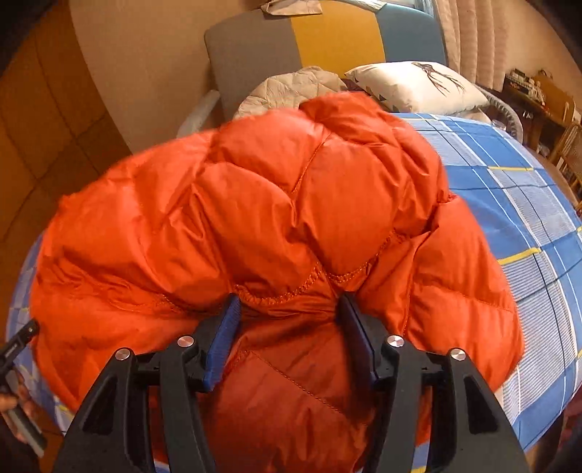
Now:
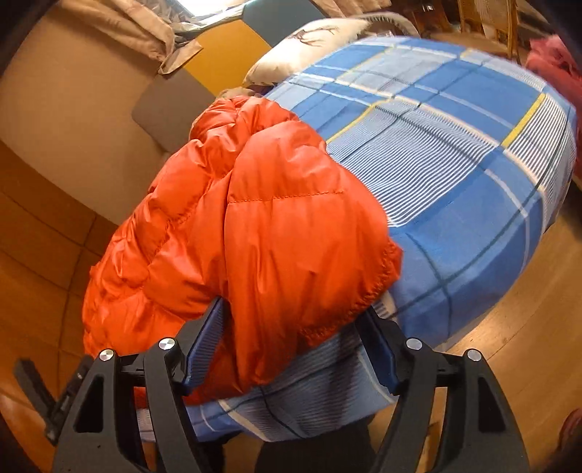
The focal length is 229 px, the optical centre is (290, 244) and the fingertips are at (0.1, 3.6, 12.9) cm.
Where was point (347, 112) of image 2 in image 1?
[510, 235]
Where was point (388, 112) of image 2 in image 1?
[539, 270]
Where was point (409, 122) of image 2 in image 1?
[550, 300]
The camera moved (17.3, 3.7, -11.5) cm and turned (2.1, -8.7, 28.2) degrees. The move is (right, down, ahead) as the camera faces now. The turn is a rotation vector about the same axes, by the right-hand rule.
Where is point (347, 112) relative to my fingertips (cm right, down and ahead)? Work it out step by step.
In image 1: (510, 235)
Lens distortion: too large to triangulate
Depth by eye ≈ 25.0 cm
Right of the camera ≈ 7.4 cm
Down from the camera ≈ -16.9 cm
Offset = (right, down, depth) - fingertips = (7.4, -16.9, 25.0) - (0.1, 3.6, 12.9) = (7.3, -20.5, 12.1) cm
If I closed now, would that point be between the fingertips? no
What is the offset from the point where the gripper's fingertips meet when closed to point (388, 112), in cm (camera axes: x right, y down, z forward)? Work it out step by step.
In image 1: (539, 270)
Lens distortion: too large to triangulate
Depth by eye ≈ 20.6 cm
Right of the camera ≈ 11.0 cm
Down from the camera ≈ -14.7 cm
Offset = (right, down, depth) - fingertips = (11.0, -14.7, 20.6) - (0.1, 3.6, 12.9) = (10.9, -18.3, 7.7) cm
If I closed now, would that point be between the fingertips? no
